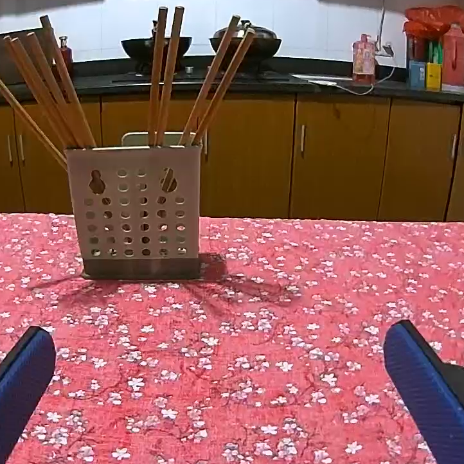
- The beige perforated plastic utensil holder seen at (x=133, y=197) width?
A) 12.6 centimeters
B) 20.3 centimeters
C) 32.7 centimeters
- A) 12.6 centimeters
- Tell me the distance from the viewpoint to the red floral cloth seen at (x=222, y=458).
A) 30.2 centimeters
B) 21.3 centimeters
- B) 21.3 centimeters
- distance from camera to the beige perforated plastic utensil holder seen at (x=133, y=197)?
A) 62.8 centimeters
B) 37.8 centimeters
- B) 37.8 centimeters
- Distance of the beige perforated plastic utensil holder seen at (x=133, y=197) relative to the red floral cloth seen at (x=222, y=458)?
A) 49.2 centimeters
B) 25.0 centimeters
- B) 25.0 centimeters
